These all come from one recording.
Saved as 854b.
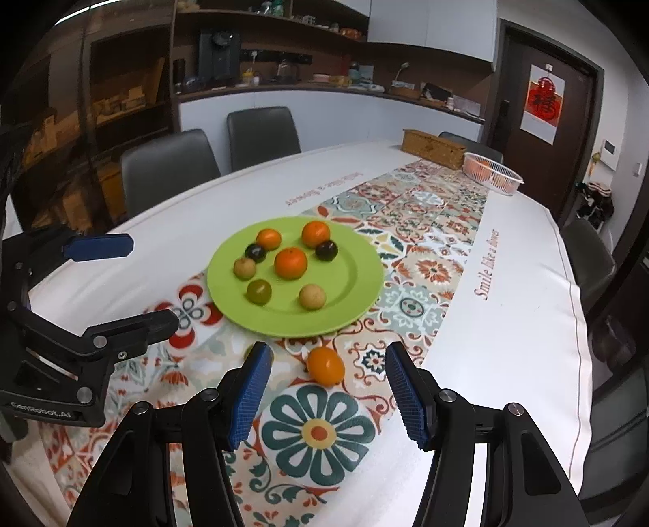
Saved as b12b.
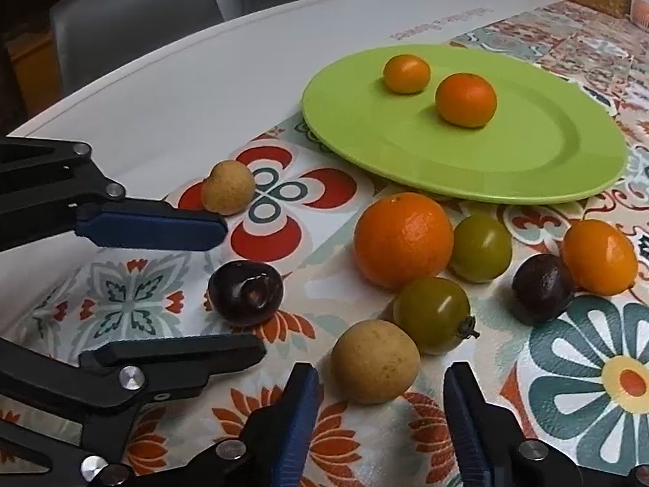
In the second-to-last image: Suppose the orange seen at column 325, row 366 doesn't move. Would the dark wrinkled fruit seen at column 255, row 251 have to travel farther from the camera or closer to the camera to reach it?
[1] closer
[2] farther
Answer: [1]
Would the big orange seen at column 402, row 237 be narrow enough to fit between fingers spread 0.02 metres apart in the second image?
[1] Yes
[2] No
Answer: [2]
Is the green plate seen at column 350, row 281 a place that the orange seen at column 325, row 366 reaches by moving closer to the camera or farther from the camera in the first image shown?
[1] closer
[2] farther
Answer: [2]
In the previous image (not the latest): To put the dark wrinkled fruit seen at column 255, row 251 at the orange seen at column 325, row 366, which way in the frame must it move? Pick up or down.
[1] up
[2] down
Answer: [2]
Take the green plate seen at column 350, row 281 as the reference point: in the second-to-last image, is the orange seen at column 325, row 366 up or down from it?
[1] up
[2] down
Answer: [2]
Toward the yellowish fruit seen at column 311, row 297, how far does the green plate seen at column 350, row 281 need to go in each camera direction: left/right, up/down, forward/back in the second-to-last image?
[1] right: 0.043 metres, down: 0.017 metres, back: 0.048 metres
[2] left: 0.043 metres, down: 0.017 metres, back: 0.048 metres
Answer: [2]
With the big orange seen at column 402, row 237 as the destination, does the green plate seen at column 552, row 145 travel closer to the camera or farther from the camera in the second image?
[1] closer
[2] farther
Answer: [1]
